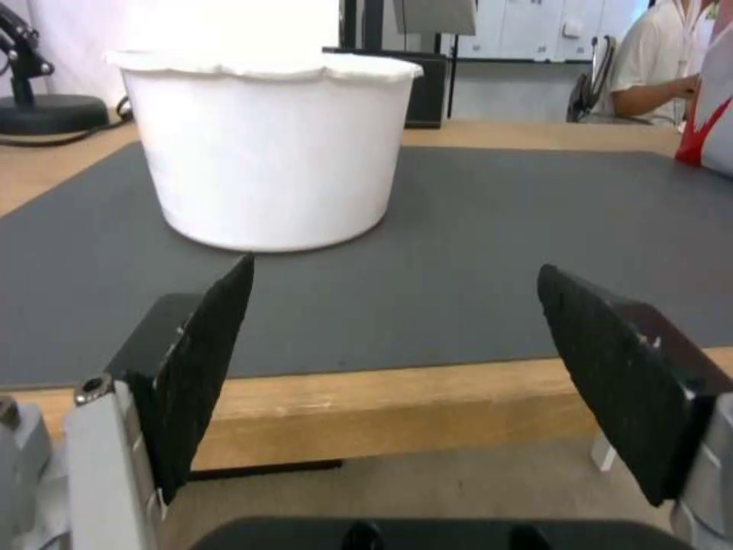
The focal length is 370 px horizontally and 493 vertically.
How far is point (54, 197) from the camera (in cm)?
32.8
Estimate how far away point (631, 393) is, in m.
0.09
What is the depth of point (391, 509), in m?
1.03
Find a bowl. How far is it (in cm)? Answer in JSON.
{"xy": [266, 150], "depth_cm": 23.1}
